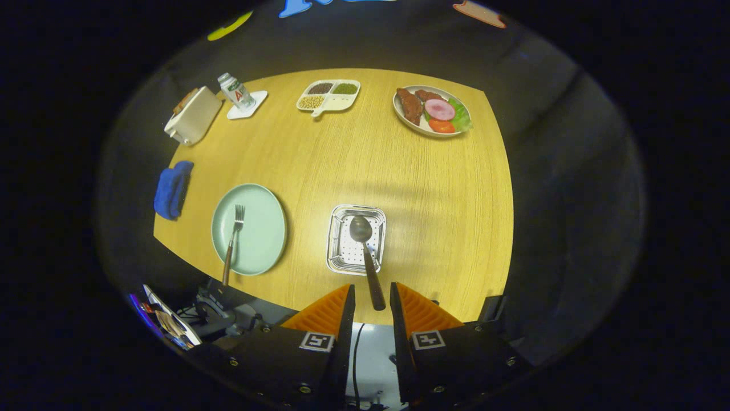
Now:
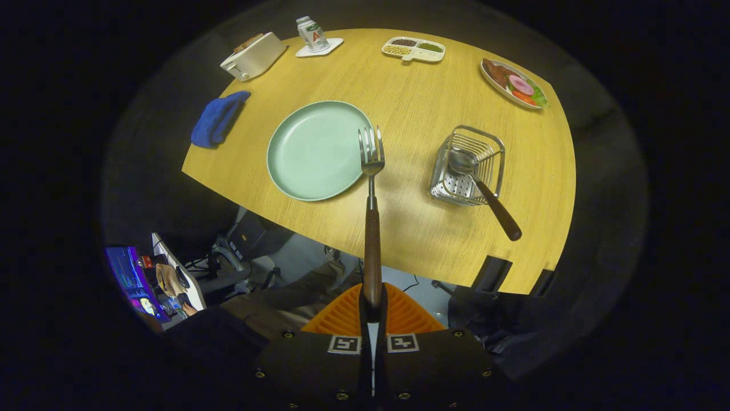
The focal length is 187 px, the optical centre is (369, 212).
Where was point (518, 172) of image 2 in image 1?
[434, 217]
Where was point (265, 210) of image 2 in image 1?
[223, 278]
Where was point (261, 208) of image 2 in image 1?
[220, 276]
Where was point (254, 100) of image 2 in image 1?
[197, 171]
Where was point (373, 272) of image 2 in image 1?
hidden
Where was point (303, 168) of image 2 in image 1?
[241, 245]
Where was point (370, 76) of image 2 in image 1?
[284, 143]
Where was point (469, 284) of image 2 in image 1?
hidden
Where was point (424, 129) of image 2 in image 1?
[330, 197]
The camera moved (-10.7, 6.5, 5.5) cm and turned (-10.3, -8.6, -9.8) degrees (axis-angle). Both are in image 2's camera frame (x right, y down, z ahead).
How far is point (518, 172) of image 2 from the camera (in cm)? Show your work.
Same point in image 1: (434, 217)
Lens distortion: too large to triangulate
Depth by eye ≈ 26.1 cm
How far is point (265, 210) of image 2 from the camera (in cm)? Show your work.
Same point in image 1: (223, 278)
Lens distortion: too large to triangulate
Depth by eye ≈ 33.4 cm
